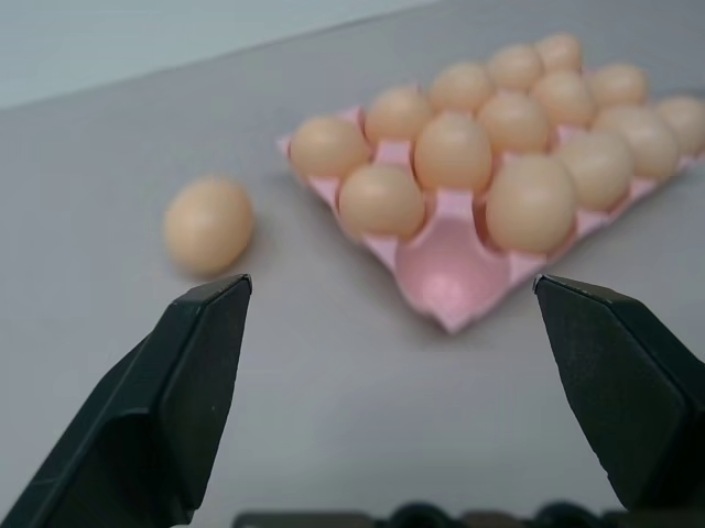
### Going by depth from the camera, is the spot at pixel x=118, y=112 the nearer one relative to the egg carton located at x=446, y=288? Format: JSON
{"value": false}

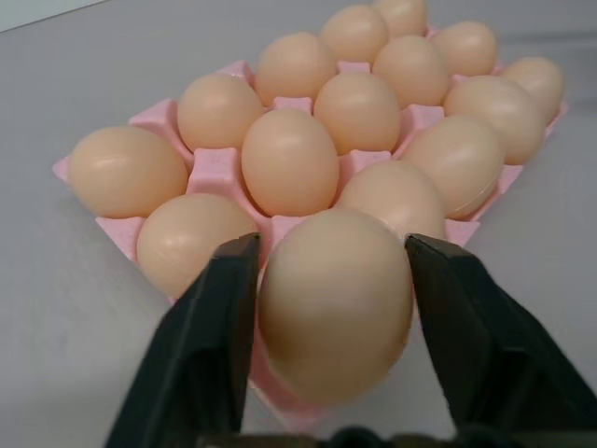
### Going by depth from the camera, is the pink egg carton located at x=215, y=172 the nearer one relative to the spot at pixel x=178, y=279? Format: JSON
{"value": false}

